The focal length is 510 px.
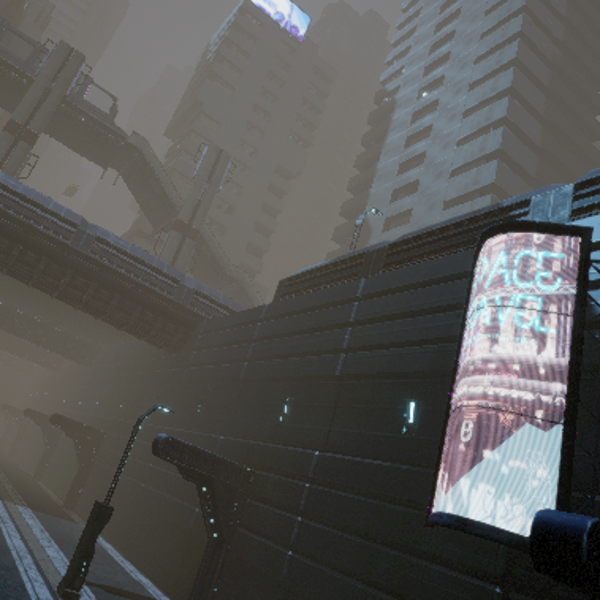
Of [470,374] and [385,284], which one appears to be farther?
[385,284]

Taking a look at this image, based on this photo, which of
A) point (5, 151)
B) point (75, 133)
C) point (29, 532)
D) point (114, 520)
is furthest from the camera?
point (75, 133)

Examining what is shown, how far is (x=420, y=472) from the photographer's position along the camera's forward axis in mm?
12384

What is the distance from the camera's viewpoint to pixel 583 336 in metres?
10.6

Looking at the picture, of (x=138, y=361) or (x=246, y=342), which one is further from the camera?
(x=138, y=361)

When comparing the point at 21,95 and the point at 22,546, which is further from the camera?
the point at 21,95

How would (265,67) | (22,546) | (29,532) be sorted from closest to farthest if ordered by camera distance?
(22,546), (29,532), (265,67)

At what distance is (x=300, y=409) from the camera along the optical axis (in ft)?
56.9

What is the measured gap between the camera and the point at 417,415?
44.2 ft

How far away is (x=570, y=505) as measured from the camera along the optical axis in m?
9.79

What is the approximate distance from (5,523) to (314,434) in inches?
526

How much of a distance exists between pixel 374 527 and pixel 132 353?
2636cm

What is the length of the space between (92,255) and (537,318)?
65.1ft

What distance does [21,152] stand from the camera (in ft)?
108

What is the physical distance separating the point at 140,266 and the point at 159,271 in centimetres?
112

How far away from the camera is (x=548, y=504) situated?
1006 centimetres

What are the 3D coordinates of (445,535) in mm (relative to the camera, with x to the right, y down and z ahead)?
(2901, 4873, 11208)

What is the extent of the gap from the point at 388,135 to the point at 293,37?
30379mm

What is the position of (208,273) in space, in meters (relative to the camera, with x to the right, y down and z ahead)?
(-8.51, -2.48, 44.93)

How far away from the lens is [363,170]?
172ft

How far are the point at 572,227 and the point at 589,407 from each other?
3.75 metres

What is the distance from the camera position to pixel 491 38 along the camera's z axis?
45.1 metres

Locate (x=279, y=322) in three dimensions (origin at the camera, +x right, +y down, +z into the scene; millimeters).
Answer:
(-972, 875, 20705)
